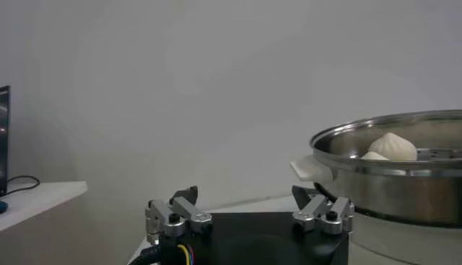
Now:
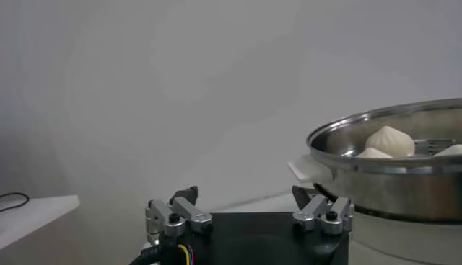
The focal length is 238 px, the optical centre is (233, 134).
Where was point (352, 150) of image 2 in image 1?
[355, 155]
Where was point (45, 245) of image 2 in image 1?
[48, 231]
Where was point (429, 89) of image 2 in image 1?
[435, 100]
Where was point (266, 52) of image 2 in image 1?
[276, 54]
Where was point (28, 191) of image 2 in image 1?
[36, 176]
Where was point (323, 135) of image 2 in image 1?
[326, 138]
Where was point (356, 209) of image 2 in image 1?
[355, 210]
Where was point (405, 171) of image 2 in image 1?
[404, 173]
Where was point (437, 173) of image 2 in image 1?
[435, 177]
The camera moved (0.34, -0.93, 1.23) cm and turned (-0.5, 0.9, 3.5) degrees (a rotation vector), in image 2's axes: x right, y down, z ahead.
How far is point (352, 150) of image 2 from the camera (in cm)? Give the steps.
In image 1: (355, 155)
Lens distortion: small
Corrected for the turn = (355, 155) rotated by (0.5, -0.9, -3.5) degrees = (351, 145)
Shift in y = 145 - 150 = -5 px, too small to triangulate
Depth by eye ≈ 46.8 cm
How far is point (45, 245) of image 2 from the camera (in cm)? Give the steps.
In image 1: (48, 231)
Lens distortion: small
Corrected for the turn = (48, 231) rotated by (0.5, -0.9, -3.5) degrees = (49, 241)
Shift in x = 49 - 45 = 4 px, too small to triangulate
Depth by eye ≈ 76.0 cm
